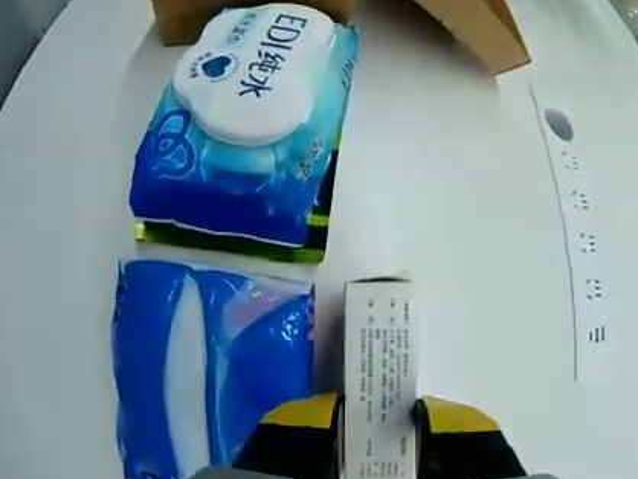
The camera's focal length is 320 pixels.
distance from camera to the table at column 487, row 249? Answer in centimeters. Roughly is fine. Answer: Close to 20 cm.
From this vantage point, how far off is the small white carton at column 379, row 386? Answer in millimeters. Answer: That's 108 mm.
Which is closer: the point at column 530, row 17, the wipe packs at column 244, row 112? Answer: It's the wipe packs at column 244, row 112.
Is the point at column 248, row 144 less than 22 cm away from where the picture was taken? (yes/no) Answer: yes
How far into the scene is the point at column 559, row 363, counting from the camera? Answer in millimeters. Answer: I'd say 183 mm.
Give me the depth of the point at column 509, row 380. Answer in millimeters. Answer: Maybe 177 mm.
